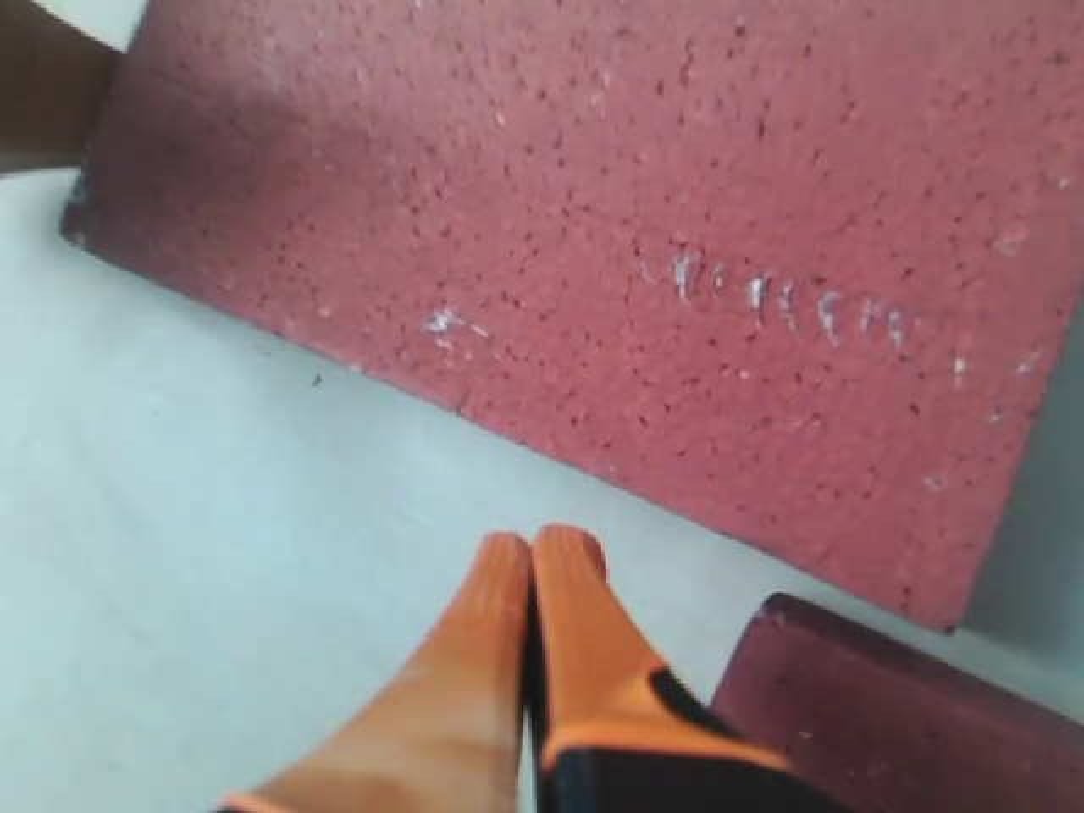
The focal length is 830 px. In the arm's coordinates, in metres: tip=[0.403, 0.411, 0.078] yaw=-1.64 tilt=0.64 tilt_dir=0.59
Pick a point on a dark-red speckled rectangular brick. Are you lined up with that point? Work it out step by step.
Dark-red speckled rectangular brick: pixel (742, 258)
Where the gripper would land if lowered straight down: (681, 554)
Error right in the picture ≈ 0.023 m
Error up in the picture ≈ 0.058 m
Picture right, in the arm's axes = (cos(yaw), sin(yaw)) = (cos(-1.64), sin(-1.64)) = (-0.069, -0.998)
Picture up, in the arm's axes = (-sin(yaw), cos(yaw)) = (0.998, -0.069)
Move = error right × picture right + error up × picture up = 0.023 × (-0.069, -0.998) + 0.058 × (0.998, -0.069) = (0.056, -0.027) m
Target = tip + move = (0.403, 0.411) + (0.056, -0.027) = (0.459, 0.384) m
Length of the move = √(0.056² + (-0.027)²) = 0.062 m
Lined up (within 0.02 m)? 0.062 ≥ 0.02, so no
